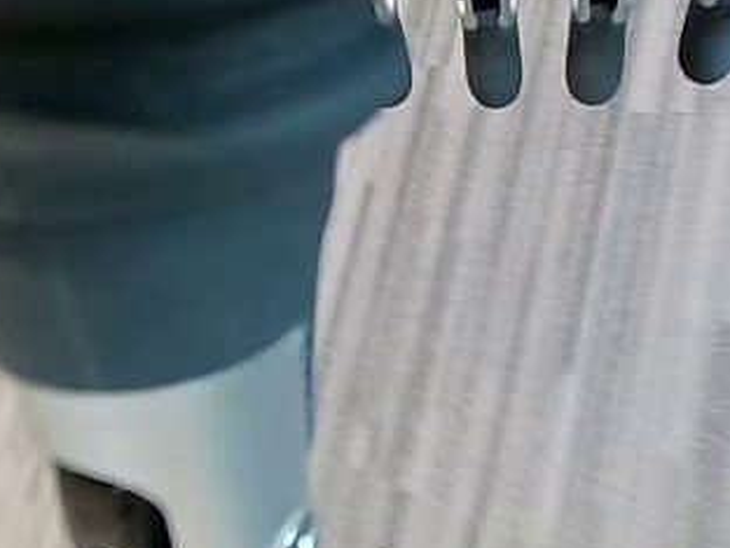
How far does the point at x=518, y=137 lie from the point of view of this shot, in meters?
Approx. 0.864 m.
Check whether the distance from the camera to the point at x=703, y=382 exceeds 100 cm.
No.
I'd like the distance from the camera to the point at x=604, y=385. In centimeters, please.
Approx. 71.5 cm.
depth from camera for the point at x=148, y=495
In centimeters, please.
Approx. 6.5 cm.
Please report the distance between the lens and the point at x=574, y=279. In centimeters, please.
Approx. 76.5 cm.
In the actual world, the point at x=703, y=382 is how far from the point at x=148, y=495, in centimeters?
Approx. 67.1 cm.
